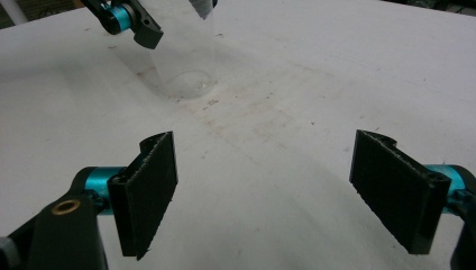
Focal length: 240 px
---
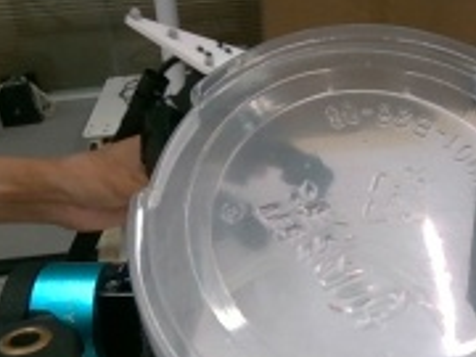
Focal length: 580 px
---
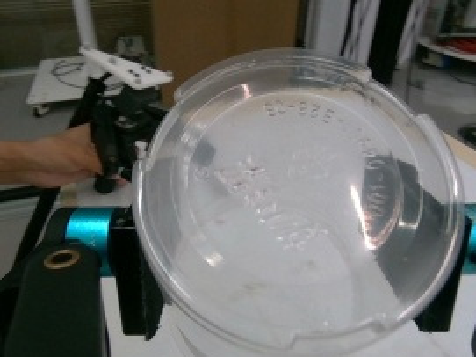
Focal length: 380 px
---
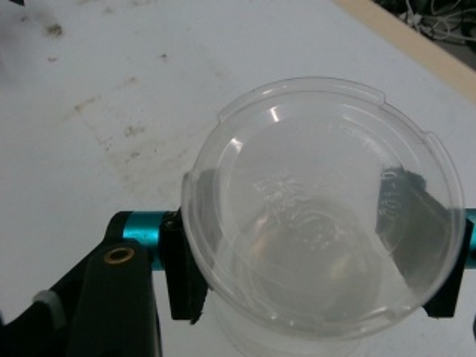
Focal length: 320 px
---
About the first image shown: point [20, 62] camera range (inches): 11.6
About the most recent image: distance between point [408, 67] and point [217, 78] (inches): 9.2
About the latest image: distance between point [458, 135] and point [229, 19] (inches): 12.6
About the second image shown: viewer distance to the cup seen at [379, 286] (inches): 3.2
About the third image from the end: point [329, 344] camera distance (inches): 3.0
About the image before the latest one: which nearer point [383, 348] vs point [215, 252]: point [215, 252]
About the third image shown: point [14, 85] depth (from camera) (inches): 93.0
